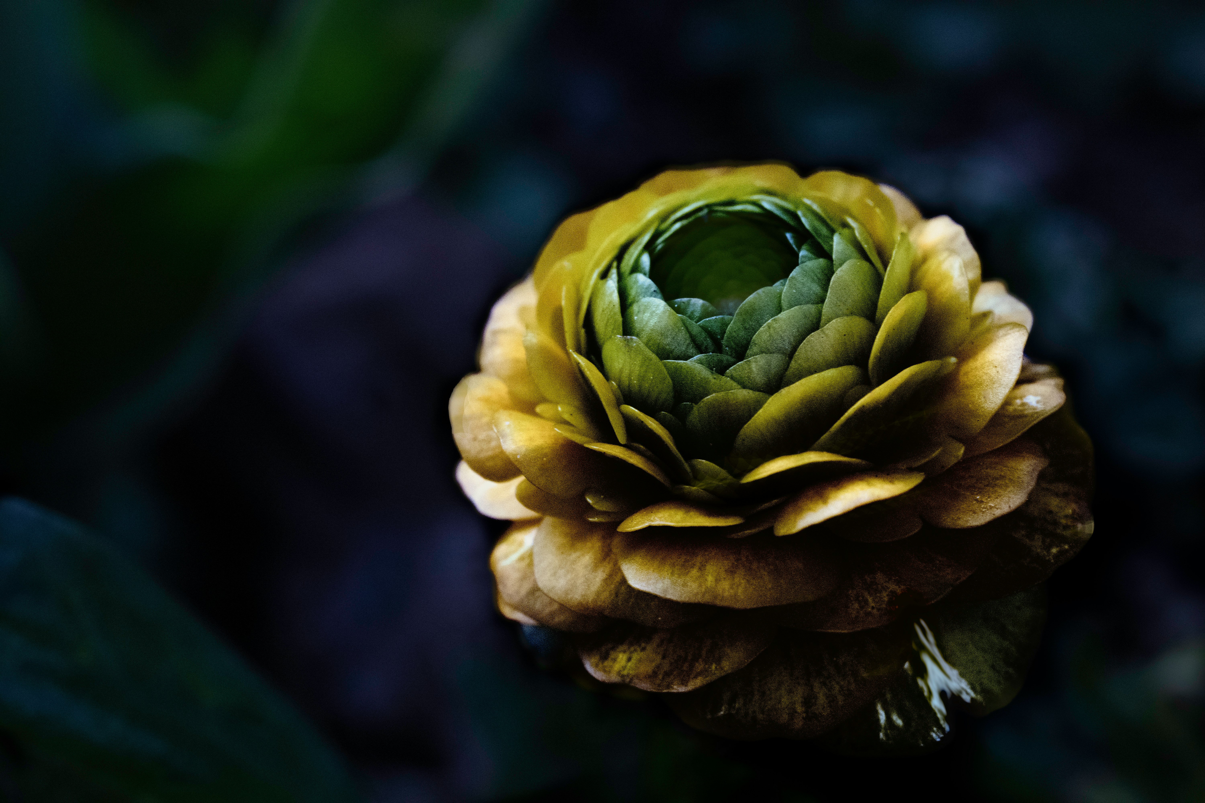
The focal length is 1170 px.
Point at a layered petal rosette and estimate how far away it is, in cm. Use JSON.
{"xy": [777, 458], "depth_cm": 12.8}
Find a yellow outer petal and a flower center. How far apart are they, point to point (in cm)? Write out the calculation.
Yellow outer petal: pixel (725, 568), depth ≈ 12.3 cm
Flower center: pixel (730, 316), depth ≈ 13.8 cm
Gap across the image ≈ 2.8 cm
Depth gap = 13.8 − 12.3 = 1.5 cm
Straight-line distance = √(gap across the image² + depth gap²) = √(2.8² + 1.5²) = 3.2 cm
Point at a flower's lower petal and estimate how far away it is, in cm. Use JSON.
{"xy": [797, 684], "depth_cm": 12.6}
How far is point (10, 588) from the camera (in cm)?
17.7
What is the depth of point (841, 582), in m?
0.127
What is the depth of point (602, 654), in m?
0.131
